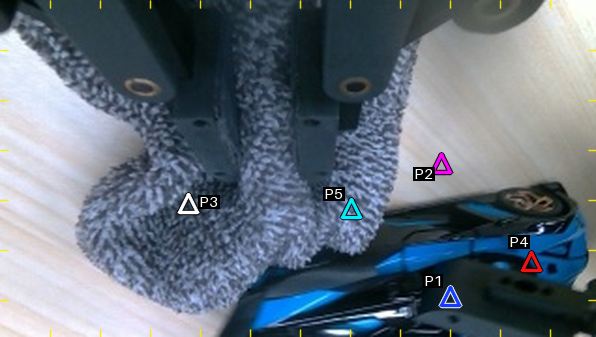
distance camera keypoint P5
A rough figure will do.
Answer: Close to 98 millimetres.
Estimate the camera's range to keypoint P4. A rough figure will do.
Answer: Roughly 144 millimetres.
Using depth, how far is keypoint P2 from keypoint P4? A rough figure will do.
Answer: It comes to 48 millimetres.
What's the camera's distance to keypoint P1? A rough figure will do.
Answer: 110 millimetres from the camera.
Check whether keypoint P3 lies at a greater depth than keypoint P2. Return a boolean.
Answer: False
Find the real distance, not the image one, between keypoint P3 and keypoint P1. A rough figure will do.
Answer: Estimated: 74 millimetres.
